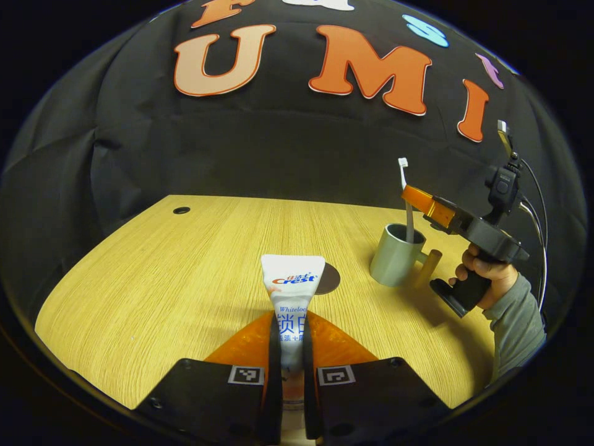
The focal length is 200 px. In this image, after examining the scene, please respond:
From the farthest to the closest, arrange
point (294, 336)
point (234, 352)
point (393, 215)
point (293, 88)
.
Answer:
point (393, 215)
point (293, 88)
point (294, 336)
point (234, 352)

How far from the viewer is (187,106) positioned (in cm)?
45.5

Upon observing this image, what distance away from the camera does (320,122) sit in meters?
0.521

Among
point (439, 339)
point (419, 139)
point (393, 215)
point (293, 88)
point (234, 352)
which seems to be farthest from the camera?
point (393, 215)

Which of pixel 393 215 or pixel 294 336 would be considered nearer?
pixel 294 336

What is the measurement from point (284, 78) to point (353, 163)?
37.6cm

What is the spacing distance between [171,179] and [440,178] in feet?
3.268

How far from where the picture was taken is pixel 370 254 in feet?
1.503

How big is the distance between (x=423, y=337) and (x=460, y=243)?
0.604 m

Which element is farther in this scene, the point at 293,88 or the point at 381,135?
the point at 381,135

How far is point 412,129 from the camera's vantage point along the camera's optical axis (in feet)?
1.695

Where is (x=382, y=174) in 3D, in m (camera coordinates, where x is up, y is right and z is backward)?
(0.192, 0.299, -0.634)

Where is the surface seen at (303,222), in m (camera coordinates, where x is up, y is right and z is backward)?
(0.001, 0.019, -0.570)

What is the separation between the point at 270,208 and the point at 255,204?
54mm

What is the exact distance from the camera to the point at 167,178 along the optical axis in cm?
59.3

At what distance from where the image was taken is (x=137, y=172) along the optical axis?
0.542m

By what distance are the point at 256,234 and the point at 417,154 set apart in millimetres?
624

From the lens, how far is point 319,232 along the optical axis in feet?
1.725

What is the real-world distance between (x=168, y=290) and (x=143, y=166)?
0.569 m

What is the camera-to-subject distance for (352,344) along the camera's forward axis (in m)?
0.093

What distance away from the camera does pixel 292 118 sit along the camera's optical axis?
0.513m

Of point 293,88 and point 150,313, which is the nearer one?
point 150,313

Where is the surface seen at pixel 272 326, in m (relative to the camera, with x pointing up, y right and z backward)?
(-0.078, -0.016, -0.114)
